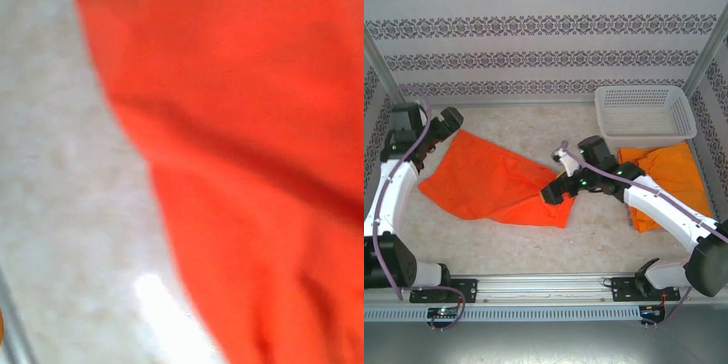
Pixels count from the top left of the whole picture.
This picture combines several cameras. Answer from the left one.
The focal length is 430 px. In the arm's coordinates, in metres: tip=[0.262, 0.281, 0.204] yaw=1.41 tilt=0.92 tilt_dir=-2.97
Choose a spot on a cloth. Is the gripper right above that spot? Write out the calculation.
Cloth: pixel (319, 132)
Where the gripper would land: (325, 319)
Offset right in the image ≈ 0.006 m
Offset up in the image ≈ 0.107 m
Image right, in the arm's axes = (cos(yaw), sin(yaw)) = (cos(1.41), sin(1.41)) = (0.160, 0.987)
Image up, in the arm's axes = (-sin(yaw), cos(yaw)) = (-0.987, 0.160)
Move = offset right · image right + offset up · image up = 0.006 · (0.160, 0.987) + 0.107 · (-0.987, 0.160) = (-0.105, 0.023) m
Target = tip + move = (0.262, 0.281) + (-0.105, 0.023) = (0.157, 0.304) m
Length of the move = √((-0.105)² + 0.023²) = 0.107 m
Lined up (within 0.02 m)? 0.107 ≥ 0.02, so no
